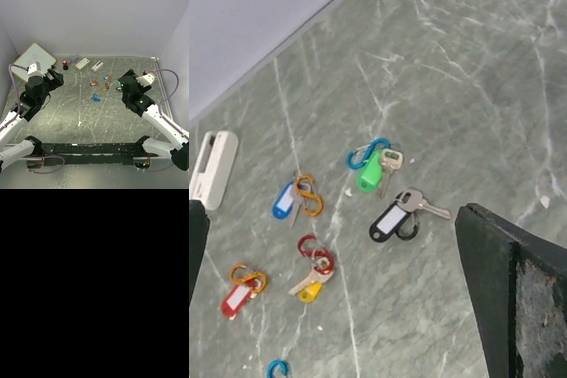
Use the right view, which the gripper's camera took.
the red tag seen at (239, 297) side-to-side offset from the gripper axis = left by 11.5 cm
the black tag seen at (390, 220) horizontal side vs hand = right
the small blue tag seen at (283, 200) horizontal offset from tool tip = left by 7.1 cm
remaining gripper advance to the red tag seen at (239, 297) = 9.7 cm
